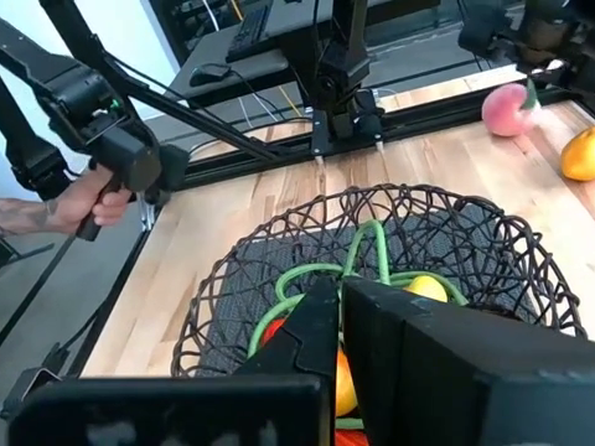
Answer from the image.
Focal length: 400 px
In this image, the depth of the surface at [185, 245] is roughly 639 mm.
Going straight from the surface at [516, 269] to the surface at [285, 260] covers 250 mm.
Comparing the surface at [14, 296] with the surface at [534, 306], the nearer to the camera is the surface at [534, 306].
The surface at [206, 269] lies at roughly 580 mm from the camera.
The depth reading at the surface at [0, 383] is 1731 mm.
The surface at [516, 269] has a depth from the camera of 340 mm.
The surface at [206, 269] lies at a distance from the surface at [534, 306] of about 413 mm.
